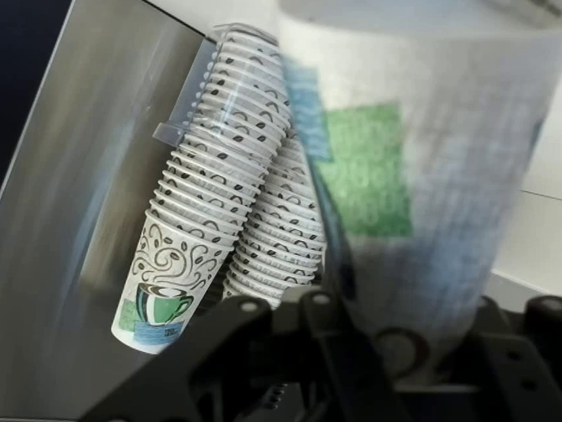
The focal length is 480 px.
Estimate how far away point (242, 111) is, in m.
0.40
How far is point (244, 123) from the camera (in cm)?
40.5
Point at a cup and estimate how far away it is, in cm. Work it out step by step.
Location: (177, 262)
Opposite edges: (136, 348), (187, 233)
Size in the image = sqrt((187 - 136)**2 + (348 - 233)**2) = 126 px
Real size ~ 11.3 cm
Distance from the camera = focal length * real size / size in the image = 480 * 11.3 / 126 = 43.0 cm
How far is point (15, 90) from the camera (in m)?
0.41
